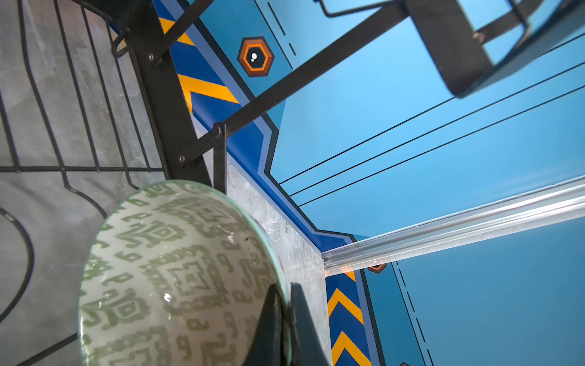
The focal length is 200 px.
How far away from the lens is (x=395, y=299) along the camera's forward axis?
0.427m

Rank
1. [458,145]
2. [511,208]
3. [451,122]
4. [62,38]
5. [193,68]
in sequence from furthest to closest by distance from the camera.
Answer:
1. [511,208]
2. [458,145]
3. [451,122]
4. [193,68]
5. [62,38]

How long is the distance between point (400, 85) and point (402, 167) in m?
0.143

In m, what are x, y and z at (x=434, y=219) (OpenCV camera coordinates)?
(0.321, 0.081, 0.445)

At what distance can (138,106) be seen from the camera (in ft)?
0.694

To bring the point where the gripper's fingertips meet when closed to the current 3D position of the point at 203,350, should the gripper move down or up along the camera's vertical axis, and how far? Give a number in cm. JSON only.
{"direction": "down", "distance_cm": 5.0}

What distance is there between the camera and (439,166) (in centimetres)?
35.9

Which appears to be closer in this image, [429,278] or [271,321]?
[271,321]

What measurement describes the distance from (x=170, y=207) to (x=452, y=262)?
20.32 inches

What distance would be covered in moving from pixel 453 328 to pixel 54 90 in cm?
59.2

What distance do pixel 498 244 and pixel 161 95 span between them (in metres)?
0.586

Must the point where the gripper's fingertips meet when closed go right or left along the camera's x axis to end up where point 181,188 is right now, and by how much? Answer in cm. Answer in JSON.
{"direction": "left", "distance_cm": 5.3}

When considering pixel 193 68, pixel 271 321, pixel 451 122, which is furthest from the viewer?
pixel 451 122

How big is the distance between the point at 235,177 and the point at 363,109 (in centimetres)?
21.4

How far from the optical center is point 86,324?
10.8 cm

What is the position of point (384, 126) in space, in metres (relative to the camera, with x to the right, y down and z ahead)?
(0.152, -0.076, 0.317)

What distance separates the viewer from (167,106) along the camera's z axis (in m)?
0.185

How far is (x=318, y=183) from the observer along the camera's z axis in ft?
1.298

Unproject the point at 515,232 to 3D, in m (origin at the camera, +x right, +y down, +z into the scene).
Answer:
(0.433, 0.094, 0.385)

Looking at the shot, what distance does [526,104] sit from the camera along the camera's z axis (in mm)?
286

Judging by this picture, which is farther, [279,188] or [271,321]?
[279,188]

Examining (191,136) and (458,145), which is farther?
(458,145)

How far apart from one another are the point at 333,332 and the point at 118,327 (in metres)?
0.458

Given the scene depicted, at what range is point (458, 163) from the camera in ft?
1.159

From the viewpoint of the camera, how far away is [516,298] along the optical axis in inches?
13.23

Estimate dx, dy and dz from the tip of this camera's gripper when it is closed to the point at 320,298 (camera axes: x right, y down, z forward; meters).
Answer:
(0.068, 0.171, 0.314)

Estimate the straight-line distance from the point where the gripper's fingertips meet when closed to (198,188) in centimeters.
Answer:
6.3
